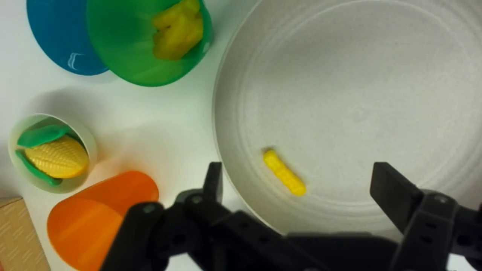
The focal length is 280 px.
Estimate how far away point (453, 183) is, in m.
0.25
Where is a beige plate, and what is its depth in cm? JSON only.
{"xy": [358, 82], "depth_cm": 23.5}
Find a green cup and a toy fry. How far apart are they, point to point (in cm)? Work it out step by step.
Green cup: at (120, 48), depth ≈ 19.7 cm
Toy fry: at (285, 172), depth ≈ 25.6 cm
Offset in the image plane ≈ 16.0 cm
Depth offset = 25.6 − 19.7 = 5.9 cm
Total distance = √(offset in the image plane² + depth offset²) = √(16.0² + 5.9²) = 17.1 cm
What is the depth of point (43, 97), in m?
0.28
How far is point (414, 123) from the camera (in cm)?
24.0
